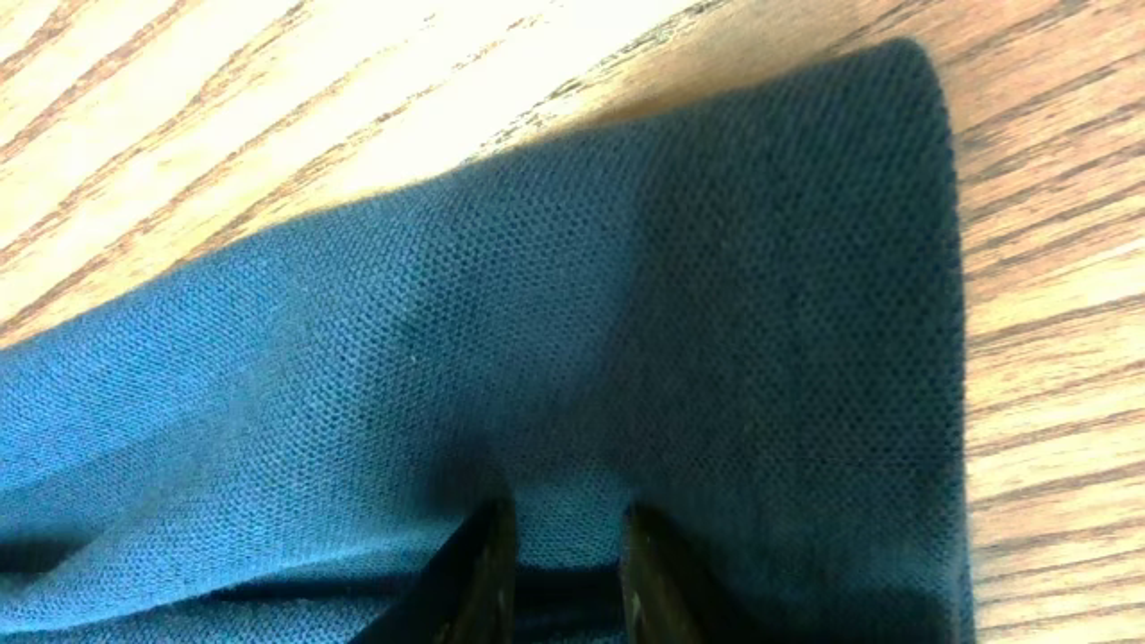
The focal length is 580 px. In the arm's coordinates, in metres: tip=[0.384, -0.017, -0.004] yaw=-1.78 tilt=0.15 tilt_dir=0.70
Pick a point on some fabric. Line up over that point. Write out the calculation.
Fabric: at (637, 315)
Where the gripper would land: (566, 532)
Offset right in the picture ≈ 0.010 m
Offset up in the picture ≈ 0.040 m
Picture right, in the arm's axes = (cos(yaw), sin(yaw)) = (cos(-1.78), sin(-1.78)) = (-0.208, -0.978)
Picture up, in the arm's axes = (-sin(yaw), cos(yaw)) = (0.978, -0.208)
Move = offset right × picture right + offset up × picture up = 0.010 × (-0.208, -0.978) + 0.040 × (0.978, -0.208) = (0.037, -0.018) m
New position = tip + move = (0.384, -0.017) + (0.037, -0.018) = (0.421, -0.035) m
Distance to move = √(0.037² + (-0.018)²) = 0.041 m
Lined up to begin with (within 0.02 m)? 0.041 ≥ 0.02, so no
